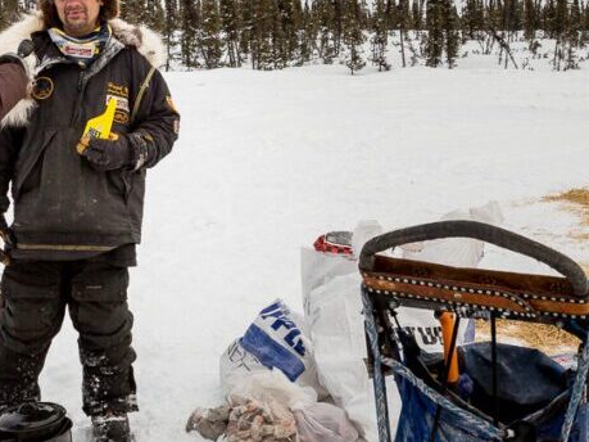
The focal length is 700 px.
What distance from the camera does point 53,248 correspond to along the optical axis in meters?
2.89

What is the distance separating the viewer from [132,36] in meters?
3.11

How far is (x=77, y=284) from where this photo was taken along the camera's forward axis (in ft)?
9.98

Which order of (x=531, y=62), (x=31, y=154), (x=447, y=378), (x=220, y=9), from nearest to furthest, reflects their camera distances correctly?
(x=447, y=378)
(x=31, y=154)
(x=531, y=62)
(x=220, y=9)

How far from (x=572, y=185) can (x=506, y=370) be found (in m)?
7.52

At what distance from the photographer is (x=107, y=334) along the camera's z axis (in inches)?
123

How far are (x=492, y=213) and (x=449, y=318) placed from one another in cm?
182

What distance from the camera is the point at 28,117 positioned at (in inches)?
115

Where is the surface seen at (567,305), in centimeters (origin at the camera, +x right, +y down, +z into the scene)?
(58, 18, 151)

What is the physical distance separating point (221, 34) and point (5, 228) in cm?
4376

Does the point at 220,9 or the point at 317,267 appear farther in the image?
the point at 220,9

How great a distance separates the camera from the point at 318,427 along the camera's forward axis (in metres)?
3.10

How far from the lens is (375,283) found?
1745 mm

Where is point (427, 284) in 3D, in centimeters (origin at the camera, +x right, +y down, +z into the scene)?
(31, 15, 166)

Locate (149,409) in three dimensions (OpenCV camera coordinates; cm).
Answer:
(-74, 95, 351)

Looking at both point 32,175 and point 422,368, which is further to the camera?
point 32,175

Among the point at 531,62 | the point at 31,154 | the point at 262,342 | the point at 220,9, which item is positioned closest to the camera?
the point at 31,154

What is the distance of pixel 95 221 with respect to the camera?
292 centimetres

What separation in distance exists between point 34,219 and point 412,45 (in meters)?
39.7

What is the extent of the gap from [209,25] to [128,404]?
35900 millimetres

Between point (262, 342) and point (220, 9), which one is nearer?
point (262, 342)

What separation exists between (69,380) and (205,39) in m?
37.7

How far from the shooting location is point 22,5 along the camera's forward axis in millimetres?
27926
